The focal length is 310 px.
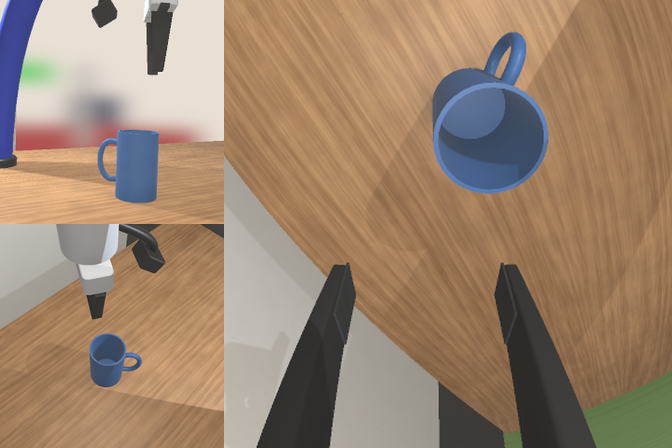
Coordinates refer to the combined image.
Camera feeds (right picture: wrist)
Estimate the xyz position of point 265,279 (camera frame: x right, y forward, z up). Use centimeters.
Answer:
(-37.0, 54.2, -11.4)

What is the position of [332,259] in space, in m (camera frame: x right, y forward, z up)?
(-0.145, 0.363, -0.045)

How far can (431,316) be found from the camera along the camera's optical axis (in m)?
0.428

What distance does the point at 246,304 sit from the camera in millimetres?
471

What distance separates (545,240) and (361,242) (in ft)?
0.726

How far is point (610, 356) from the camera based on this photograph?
54.2 cm

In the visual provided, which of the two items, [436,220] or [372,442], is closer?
[436,220]

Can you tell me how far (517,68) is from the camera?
0.167m

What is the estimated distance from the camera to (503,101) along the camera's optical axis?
267mm

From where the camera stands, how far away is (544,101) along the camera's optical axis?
270mm

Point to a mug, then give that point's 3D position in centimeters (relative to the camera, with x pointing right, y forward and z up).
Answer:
[489,124], at (4.0, 27.8, 9.4)

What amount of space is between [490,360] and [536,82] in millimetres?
444

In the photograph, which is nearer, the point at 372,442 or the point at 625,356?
the point at 625,356

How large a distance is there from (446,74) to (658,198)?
0.999 ft

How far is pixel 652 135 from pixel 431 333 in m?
0.408

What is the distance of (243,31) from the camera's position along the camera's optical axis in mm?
209

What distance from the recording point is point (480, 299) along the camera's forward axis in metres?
0.412
